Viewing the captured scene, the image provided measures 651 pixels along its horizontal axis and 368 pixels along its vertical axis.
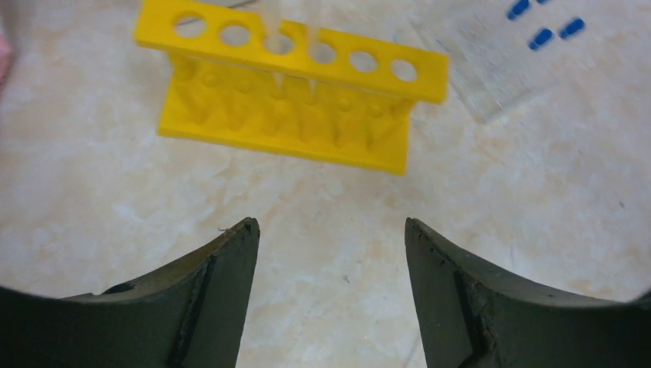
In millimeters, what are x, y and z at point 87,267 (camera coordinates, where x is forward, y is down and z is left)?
(272, 69, 202)

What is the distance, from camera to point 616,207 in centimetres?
35.9

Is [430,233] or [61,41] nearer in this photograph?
[430,233]

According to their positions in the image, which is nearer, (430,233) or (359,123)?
(430,233)

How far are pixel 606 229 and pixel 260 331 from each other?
0.37 metres

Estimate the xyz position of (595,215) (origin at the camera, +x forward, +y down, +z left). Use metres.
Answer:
(0.353, 0.033, -0.285)

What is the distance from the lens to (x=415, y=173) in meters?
0.33

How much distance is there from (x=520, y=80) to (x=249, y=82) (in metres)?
0.30

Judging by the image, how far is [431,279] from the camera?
0.361 feet

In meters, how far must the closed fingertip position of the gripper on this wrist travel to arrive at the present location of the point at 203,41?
0.17

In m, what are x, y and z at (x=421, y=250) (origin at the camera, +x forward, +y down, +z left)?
(0.123, 0.025, -0.033)

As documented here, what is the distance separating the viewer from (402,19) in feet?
1.21

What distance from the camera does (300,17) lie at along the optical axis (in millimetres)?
349

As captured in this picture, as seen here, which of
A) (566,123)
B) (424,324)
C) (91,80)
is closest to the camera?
(424,324)

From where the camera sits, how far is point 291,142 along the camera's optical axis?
0.31 m

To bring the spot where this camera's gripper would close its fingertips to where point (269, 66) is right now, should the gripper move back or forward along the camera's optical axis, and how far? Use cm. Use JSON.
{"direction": "forward", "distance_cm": 8.8}

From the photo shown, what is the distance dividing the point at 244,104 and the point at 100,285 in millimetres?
195

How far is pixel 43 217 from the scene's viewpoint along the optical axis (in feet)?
0.90

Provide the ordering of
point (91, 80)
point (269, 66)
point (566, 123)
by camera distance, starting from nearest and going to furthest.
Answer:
point (269, 66)
point (91, 80)
point (566, 123)

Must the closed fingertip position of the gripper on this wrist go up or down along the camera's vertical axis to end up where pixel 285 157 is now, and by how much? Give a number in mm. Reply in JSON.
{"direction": "up", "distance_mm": 45}

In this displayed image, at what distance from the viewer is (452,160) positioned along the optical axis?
1.120 feet

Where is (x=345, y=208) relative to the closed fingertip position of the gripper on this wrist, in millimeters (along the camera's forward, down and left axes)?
(165, 4, -13)

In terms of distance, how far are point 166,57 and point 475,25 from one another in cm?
33.9

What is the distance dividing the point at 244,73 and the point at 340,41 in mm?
112

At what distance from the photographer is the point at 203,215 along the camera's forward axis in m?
0.29

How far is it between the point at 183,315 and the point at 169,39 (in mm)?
217

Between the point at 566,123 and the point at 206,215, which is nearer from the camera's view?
the point at 206,215
